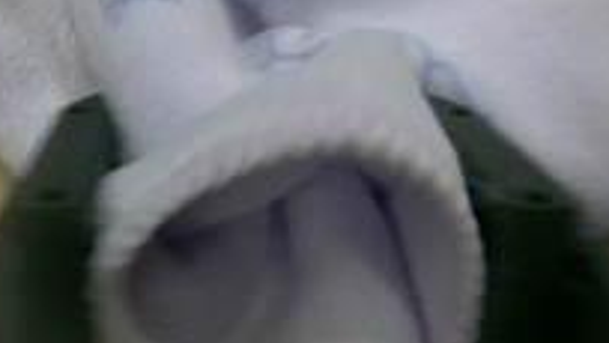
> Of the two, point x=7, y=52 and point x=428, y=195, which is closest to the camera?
Point x=428, y=195.
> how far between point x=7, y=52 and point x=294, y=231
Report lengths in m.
0.077 m.
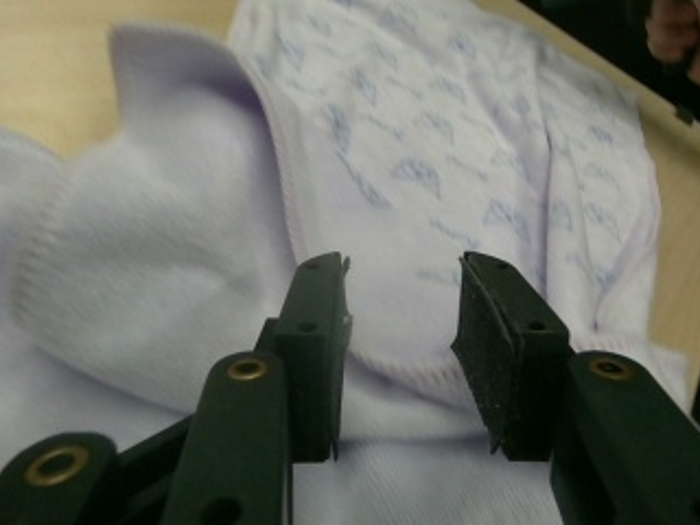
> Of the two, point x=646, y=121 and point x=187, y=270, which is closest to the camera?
Point x=187, y=270.
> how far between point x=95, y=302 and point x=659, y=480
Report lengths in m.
0.116 m.
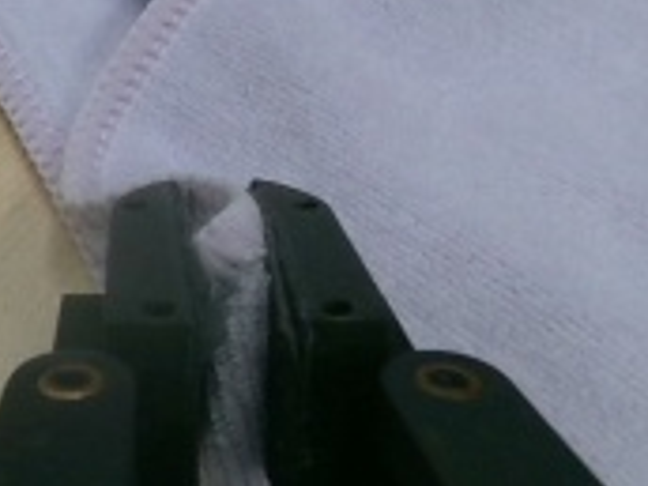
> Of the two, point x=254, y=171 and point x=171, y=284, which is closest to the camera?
Point x=171, y=284.
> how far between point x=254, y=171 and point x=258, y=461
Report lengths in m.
0.051 m.
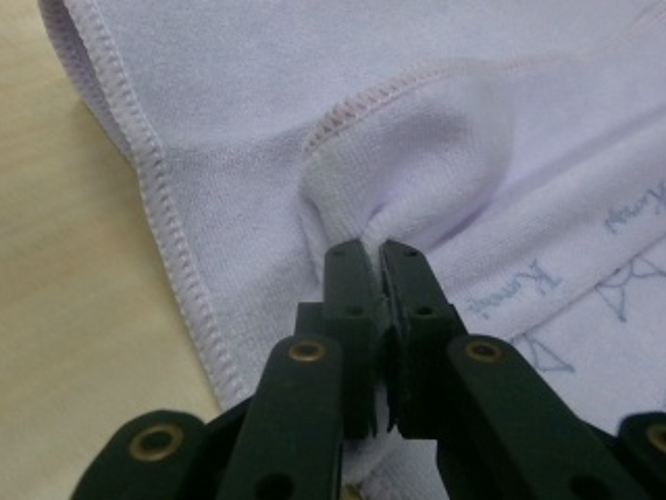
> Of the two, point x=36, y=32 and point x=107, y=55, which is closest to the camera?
Point x=107, y=55.
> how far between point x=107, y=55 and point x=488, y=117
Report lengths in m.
0.110 m.
